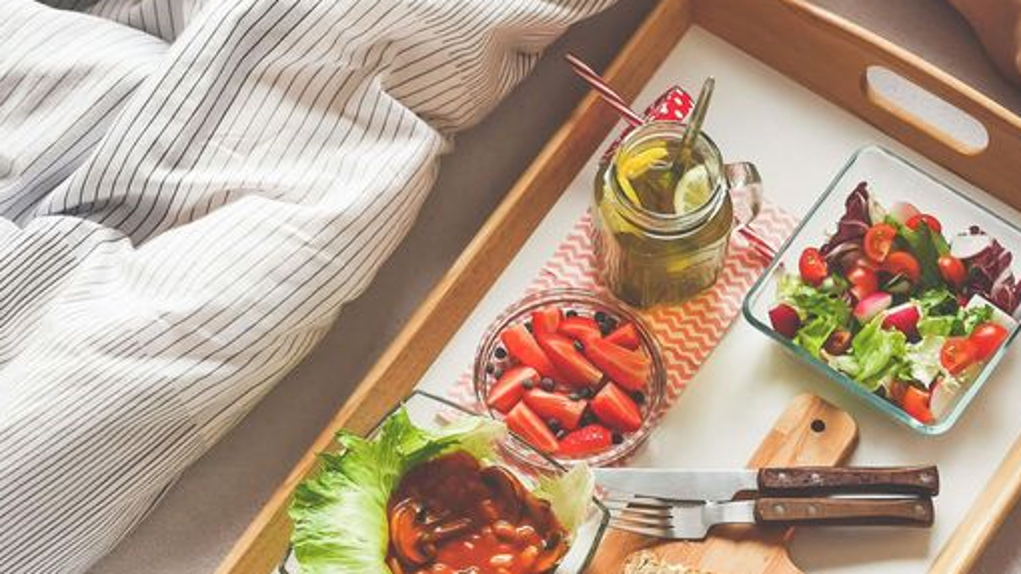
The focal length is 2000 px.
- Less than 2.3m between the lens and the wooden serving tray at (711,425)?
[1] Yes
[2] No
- 1
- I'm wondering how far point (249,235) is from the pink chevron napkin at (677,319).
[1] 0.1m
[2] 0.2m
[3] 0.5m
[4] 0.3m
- 4
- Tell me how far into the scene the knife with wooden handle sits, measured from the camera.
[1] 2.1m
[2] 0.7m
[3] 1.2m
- 3
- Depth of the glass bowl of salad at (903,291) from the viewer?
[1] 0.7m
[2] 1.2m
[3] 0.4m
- 2
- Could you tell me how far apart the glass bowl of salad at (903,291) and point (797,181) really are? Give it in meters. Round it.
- 0.1m
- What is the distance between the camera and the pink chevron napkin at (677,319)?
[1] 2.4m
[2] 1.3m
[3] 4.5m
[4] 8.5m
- 2
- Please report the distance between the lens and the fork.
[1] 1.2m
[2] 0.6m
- 1
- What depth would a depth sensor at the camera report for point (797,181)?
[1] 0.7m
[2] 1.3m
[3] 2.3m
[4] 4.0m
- 2
